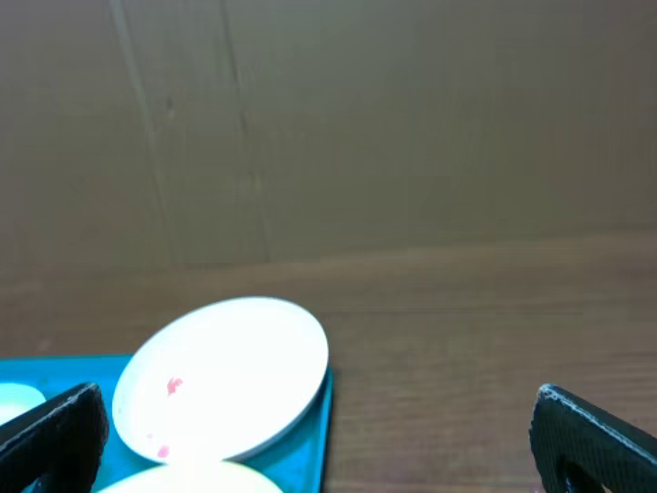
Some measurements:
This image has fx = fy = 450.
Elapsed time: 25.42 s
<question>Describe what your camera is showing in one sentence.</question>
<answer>White, rounded dishes, one with small pink marks, sit on a blue tray on a brown wood-look surface, with dark gripper fingers at the lower left and right edges.</answer>
<question>How far is it from the spot at (441,63) over to the spot at (122,275)? (in millimetres)</question>
<answer>549 mm</answer>
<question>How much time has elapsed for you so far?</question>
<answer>25.42 s have elapsed.</answer>
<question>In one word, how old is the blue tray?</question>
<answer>Unknown</answer>
<question>From the camera, how far is the spot at (535,218)? (in millimetres)</question>
<answer>602 mm</answer>
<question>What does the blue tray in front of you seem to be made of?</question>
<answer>It seems to be made of plastic.</answer>
<question>Estimate the camera's range to the white plate @ (225,373). (in millimetres)</question>
<answer>410 mm</answer>
